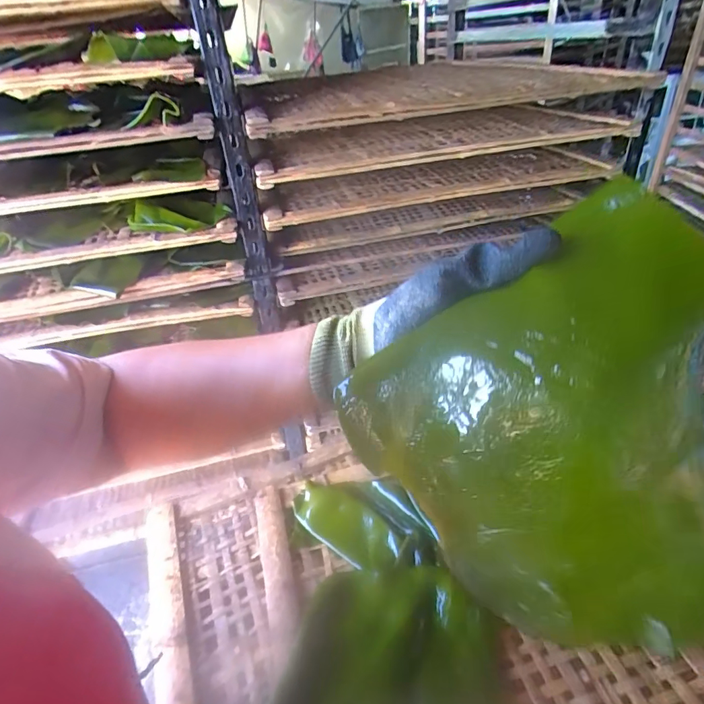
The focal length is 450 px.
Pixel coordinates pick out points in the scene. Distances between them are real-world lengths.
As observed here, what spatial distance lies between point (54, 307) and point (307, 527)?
662mm

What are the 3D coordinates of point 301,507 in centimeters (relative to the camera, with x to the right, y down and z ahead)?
(-6.7, 20.7, 60.1)

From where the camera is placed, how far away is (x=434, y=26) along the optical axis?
2312 millimetres

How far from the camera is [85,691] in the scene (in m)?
0.206

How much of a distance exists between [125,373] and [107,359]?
0.018 metres

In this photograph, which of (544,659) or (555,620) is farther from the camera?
(544,659)

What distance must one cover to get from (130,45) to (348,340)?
0.699 m

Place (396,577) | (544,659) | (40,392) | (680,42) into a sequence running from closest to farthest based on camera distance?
(40,392) < (544,659) < (396,577) < (680,42)

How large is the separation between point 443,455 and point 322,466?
47.7 cm

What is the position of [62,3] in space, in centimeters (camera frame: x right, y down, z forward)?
(-39.3, -47.4, 61.6)

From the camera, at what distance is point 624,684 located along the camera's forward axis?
40.2 centimetres

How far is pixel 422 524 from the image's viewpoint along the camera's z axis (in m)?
0.556

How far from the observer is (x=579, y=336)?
230mm

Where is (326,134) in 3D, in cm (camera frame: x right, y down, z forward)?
(-5.4, -45.0, 94.0)

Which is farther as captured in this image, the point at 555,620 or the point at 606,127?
the point at 606,127

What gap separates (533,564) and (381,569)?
284 millimetres

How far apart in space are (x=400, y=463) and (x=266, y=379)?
111 millimetres

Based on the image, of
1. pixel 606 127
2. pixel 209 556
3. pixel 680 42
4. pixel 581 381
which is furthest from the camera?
pixel 680 42

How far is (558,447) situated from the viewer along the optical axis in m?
0.239

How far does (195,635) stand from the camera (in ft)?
1.661

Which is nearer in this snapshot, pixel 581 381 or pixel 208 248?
pixel 581 381

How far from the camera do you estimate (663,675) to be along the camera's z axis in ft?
1.321

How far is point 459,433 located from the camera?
0.253m
